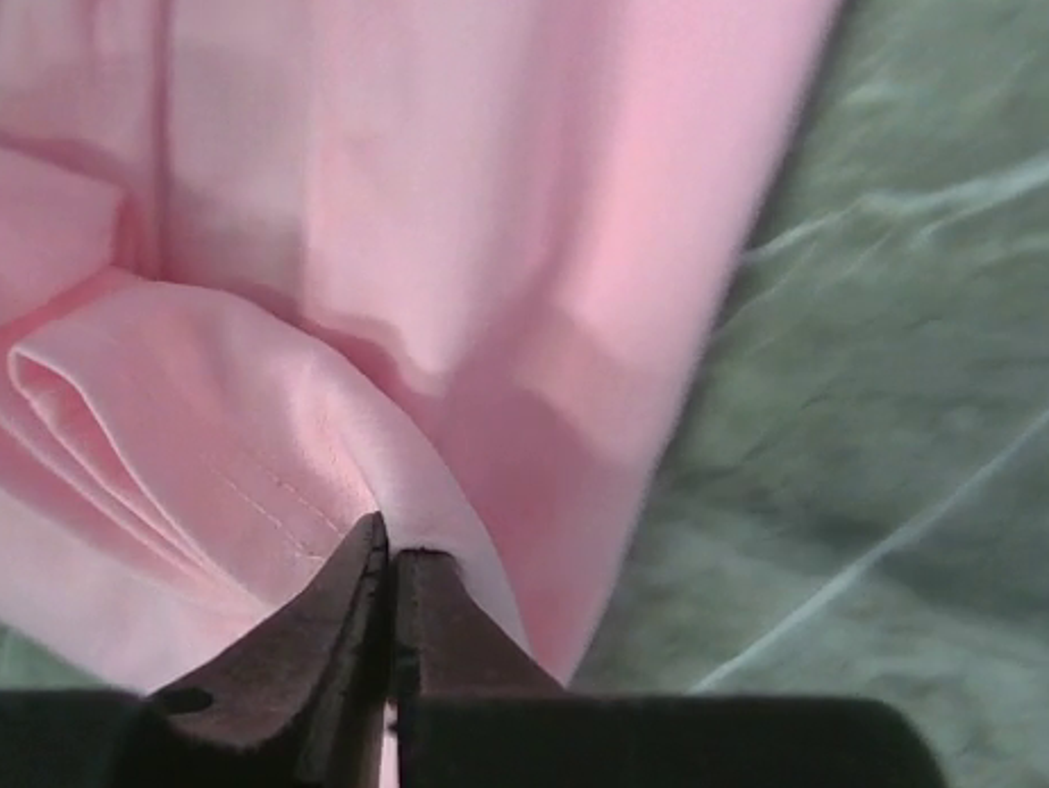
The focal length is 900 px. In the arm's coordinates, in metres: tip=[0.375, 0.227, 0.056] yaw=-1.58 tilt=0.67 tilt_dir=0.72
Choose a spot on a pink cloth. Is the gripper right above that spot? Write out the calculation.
Pink cloth: pixel (191, 225)
Where the gripper would land: (477, 464)
Error right in the image ≈ -0.068 m
Error up in the image ≈ 0.040 m
Image right, in the arm's axes = (cos(yaw), sin(yaw)) = (cos(-1.58), sin(-1.58)) = (-0.009, -1.000)
Image up, in the arm's axes = (-sin(yaw), cos(yaw)) = (1.000, -0.009)
Move = error right × image right + error up × image up = -0.068 × (-0.009, -1.000) + 0.040 × (1.000, -0.009) = (0.041, 0.068) m
Target = tip + move = (0.375, 0.227) + (0.041, 0.068) = (0.416, 0.295) m
Distance to move = √(0.041² + 0.068²) = 0.079 m
Lined up (within 0.02 m)? 0.079 ≥ 0.02, so no
